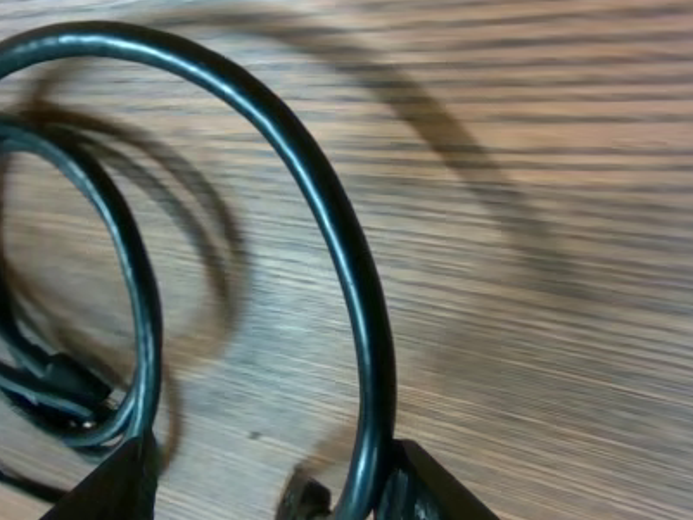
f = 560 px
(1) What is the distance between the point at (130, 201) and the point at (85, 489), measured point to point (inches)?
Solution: 3.1 in
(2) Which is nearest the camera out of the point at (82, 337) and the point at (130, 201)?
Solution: the point at (130, 201)
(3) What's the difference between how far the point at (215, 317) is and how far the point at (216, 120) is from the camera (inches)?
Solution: 1.2 in
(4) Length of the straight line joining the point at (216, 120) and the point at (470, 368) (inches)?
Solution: 2.9 in
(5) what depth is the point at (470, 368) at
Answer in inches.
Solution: 4.8 in
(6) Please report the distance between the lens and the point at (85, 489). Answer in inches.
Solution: 2.7 in
